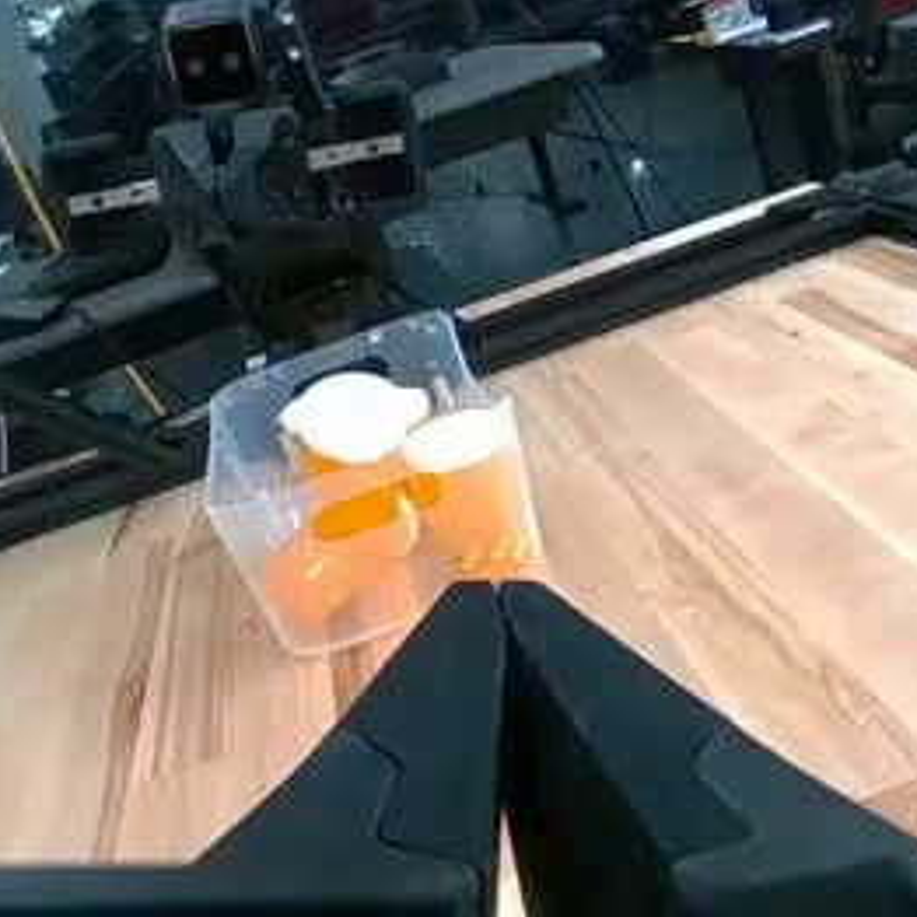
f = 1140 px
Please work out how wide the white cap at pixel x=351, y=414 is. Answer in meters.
That'd be about 0.047 m.
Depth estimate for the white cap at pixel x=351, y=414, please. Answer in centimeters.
That's 47.5 cm.
